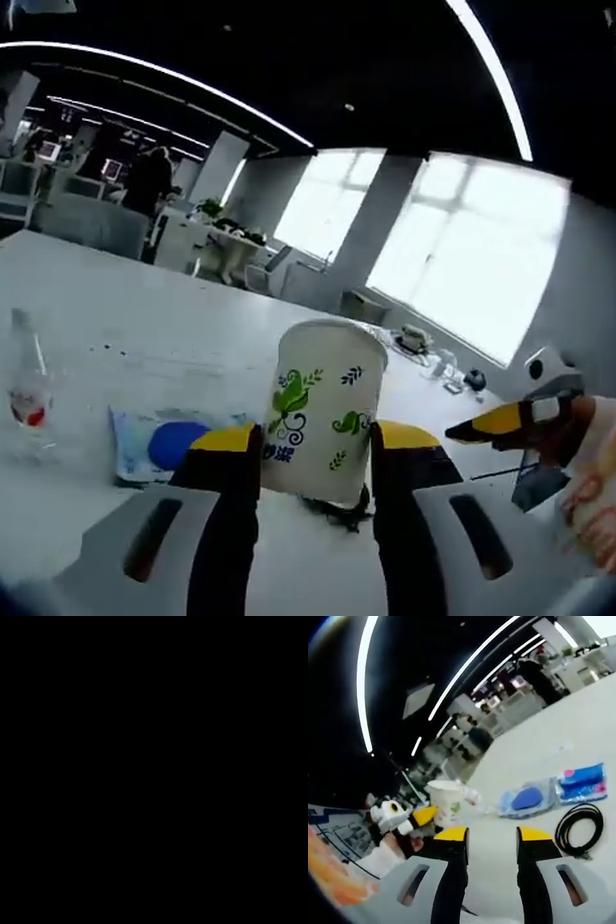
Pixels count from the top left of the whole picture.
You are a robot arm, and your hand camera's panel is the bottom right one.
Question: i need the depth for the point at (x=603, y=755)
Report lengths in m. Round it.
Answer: roughly 0.21 m

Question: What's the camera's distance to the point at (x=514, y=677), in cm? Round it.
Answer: roughly 251 cm

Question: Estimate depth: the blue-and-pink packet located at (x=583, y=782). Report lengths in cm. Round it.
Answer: roughly 22 cm

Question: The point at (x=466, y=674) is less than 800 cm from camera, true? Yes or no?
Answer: yes

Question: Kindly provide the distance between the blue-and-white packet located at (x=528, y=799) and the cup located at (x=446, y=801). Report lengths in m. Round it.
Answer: roughly 0.26 m

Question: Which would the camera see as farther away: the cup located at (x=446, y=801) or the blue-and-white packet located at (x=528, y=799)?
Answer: the blue-and-white packet

